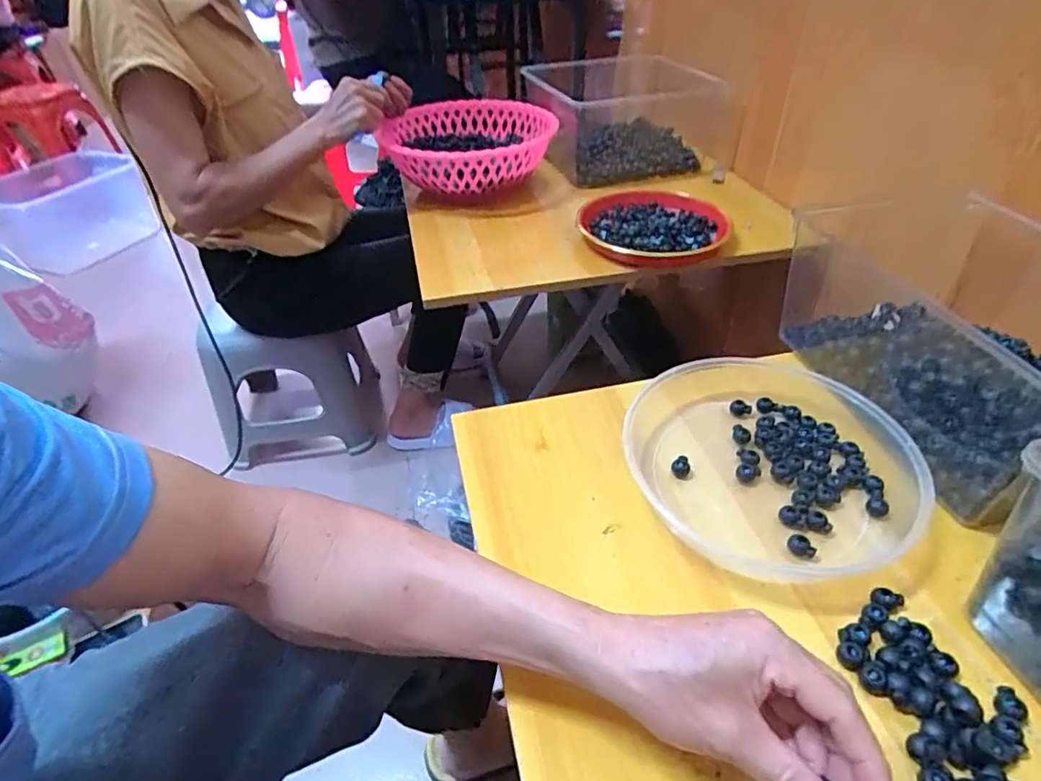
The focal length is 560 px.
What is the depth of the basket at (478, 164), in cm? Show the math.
Endpoints: (374, 134), (556, 134)
True size ~ 31.4 cm
Size in pixels = 556 - 374 = 182 px
Depth = focal length * true size / size in pixels = 560 * 31.4 / 182 = 96.6 cm
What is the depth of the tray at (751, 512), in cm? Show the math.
Endpoints: (628, 468), (929, 468)
True size ~ 25.5 cm
Size in pixels = 929 - 628 = 301 px
Depth = focal length * true size / size in pixels = 560 * 25.5 / 301 = 47.4 cm
